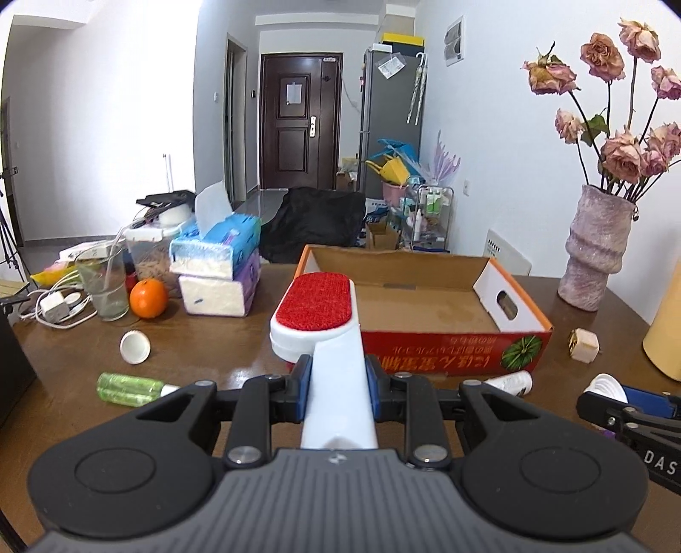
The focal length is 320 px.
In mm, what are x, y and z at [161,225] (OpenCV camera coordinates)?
(-288, -94, 453)

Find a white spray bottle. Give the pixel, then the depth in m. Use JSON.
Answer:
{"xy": [510, 380], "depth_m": 0.316}

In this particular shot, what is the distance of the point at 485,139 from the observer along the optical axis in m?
1.48

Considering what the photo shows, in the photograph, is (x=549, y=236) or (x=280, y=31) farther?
(x=280, y=31)

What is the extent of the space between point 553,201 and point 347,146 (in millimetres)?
3864

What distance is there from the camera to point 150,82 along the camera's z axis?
6.413 ft

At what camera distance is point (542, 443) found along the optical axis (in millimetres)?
55

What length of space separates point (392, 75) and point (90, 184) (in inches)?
121.72

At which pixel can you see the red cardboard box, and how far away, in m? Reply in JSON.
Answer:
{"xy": [450, 354], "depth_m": 0.346}

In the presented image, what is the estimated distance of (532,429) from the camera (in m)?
0.06

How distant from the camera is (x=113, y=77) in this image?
1863 millimetres

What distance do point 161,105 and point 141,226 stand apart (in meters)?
2.44

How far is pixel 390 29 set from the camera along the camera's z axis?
2.69 metres

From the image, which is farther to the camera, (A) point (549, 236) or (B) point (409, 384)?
(A) point (549, 236)

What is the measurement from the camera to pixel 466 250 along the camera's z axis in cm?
177.2

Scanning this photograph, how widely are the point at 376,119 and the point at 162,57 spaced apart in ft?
6.71

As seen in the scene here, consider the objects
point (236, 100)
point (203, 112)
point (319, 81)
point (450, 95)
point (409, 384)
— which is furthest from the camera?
point (319, 81)

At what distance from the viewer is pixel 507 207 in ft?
4.29

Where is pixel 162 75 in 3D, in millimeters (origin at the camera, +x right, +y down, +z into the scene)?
(-1485, -1752, 1944)
